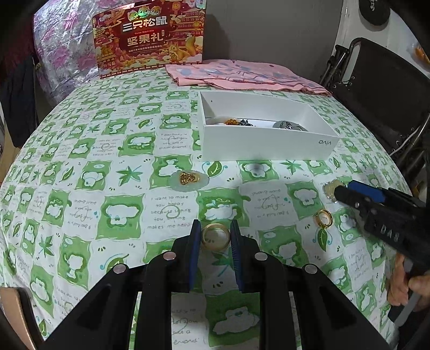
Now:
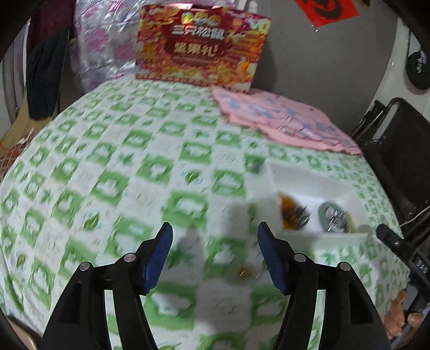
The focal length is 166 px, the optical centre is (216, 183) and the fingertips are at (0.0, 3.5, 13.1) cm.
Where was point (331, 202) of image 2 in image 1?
[287, 121]
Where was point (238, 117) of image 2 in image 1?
[186, 78]
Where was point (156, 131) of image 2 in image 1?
[117, 105]
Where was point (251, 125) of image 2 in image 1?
[199, 82]
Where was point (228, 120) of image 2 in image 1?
[178, 82]
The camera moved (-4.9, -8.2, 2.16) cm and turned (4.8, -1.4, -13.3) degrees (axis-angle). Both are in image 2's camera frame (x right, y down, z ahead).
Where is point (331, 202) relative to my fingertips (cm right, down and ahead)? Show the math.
Match in image 1: (287, 121)
Lens distortion: too large to triangulate
Depth ~ 21.9 cm
Right of the camera ~ 18.6 cm
Down from the camera ~ 3.0 cm
From the fingertips = (right, down, depth) - fingertips = (18.6, 3.0, 21.9) - (0.0, 3.5, 13.1) = (18.6, -0.5, 8.8) cm
Between the fingers? no
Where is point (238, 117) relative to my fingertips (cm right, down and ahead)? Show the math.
Match in image 1: (186, 78)
Lens distortion: too large to triangulate
Depth ~ 30.3 cm
Right of the camera ~ 4.3 cm
Down from the camera ~ -12.8 cm
From the fingertips = (right, down, depth) - fingertips = (4.3, -12.8, 30.3) - (0.0, 3.5, 13.1) = (4.3, -16.3, 17.2) cm
Between the fingers? no
